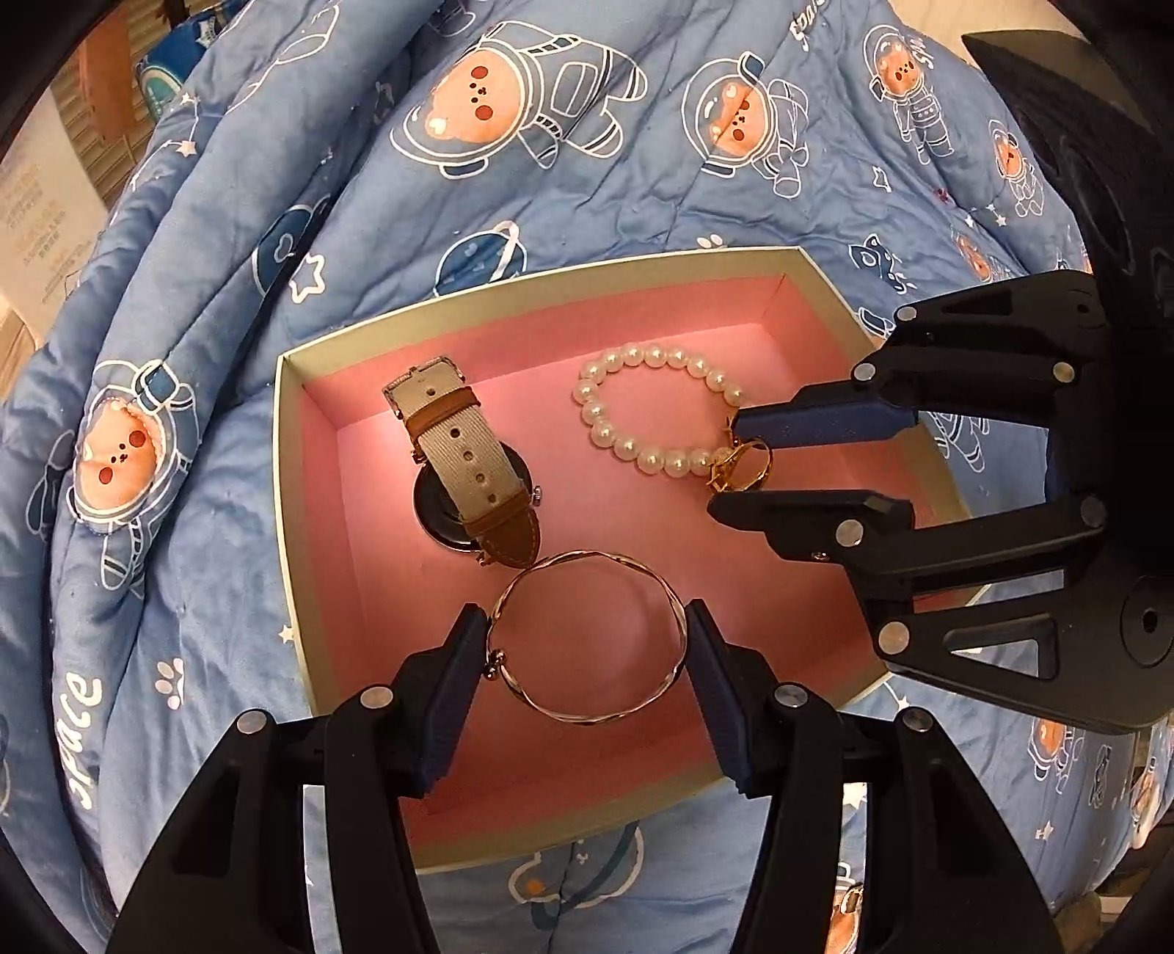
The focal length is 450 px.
To land on the box at pixel (373, 594), should the brown-strapped watch at pixel (434, 402) move up or down on screen?
Answer:
down
Would the gripper, opening to 40 mm, be too small for the brown-strapped watch at pixel (434, 402)? True or false?
Answer:
false
Which horizontal direction should the box at pixel (373, 594) be moved so that it is in the centre of the image, not off to one side?
Answer:
right
